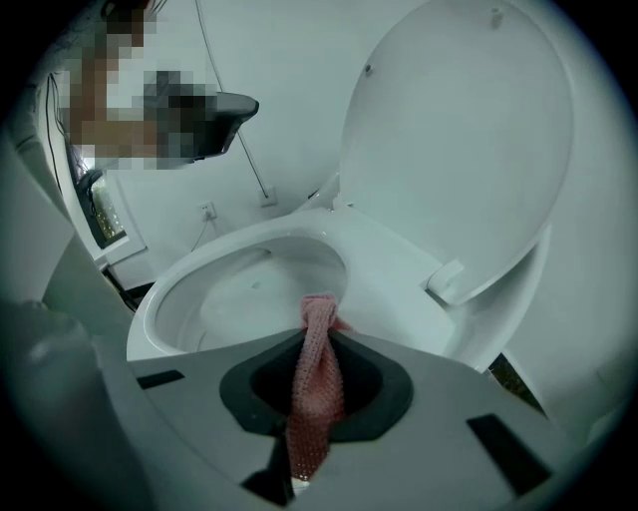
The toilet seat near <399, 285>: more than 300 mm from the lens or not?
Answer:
nope
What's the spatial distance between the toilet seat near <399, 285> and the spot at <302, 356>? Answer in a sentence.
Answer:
The toilet seat near <399, 285> and the spot at <302, 356> sit about 111 mm from each other.
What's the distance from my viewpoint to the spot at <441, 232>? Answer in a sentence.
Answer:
The spot at <441, 232> is at a depth of 148 mm.
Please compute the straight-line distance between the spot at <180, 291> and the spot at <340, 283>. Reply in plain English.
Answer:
Straight-line distance, the spot at <180, 291> to the spot at <340, 283>: 315 mm.
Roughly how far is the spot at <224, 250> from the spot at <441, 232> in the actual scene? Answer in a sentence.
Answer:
The straight-line distance between the spot at <224, 250> and the spot at <441, 232> is 352 mm.
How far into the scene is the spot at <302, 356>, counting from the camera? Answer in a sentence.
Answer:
The scene depth at the spot at <302, 356> is 86 mm.
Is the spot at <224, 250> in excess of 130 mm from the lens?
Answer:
yep
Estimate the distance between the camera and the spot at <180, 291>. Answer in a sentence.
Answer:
The depth of the spot at <180, 291> is 223 mm.
